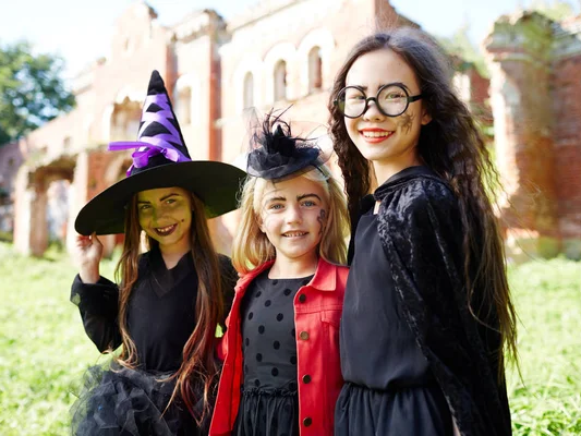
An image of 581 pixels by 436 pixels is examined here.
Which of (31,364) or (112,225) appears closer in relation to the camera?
(112,225)

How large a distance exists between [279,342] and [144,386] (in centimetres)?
71

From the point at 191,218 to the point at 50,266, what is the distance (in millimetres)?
15321

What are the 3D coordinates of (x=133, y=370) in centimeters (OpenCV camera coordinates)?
(-72, 70, 227)

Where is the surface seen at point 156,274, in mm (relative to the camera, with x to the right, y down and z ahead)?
(-680, 285, 2493)

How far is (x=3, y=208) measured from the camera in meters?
27.3

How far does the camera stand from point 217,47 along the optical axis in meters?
14.2

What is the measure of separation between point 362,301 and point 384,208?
313 millimetres

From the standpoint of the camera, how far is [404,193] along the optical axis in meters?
1.56

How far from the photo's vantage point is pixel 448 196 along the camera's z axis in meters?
1.52

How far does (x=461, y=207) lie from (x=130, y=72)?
17245 mm

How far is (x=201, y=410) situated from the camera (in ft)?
6.97

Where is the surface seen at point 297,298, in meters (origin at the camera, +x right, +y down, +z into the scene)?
(0.03, 0.31, 1.90)

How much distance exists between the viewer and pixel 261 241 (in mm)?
2290

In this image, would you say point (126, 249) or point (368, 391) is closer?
point (368, 391)

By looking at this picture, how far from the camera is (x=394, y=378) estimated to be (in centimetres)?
147

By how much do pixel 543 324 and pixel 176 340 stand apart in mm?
4881

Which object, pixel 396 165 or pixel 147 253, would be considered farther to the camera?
pixel 147 253

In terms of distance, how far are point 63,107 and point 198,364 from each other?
3434 centimetres

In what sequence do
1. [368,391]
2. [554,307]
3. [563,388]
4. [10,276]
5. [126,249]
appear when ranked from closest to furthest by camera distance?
1. [368,391]
2. [126,249]
3. [563,388]
4. [554,307]
5. [10,276]

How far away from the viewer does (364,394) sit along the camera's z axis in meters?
1.58

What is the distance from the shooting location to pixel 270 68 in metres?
12.5

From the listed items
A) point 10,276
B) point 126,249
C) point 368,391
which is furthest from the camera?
point 10,276
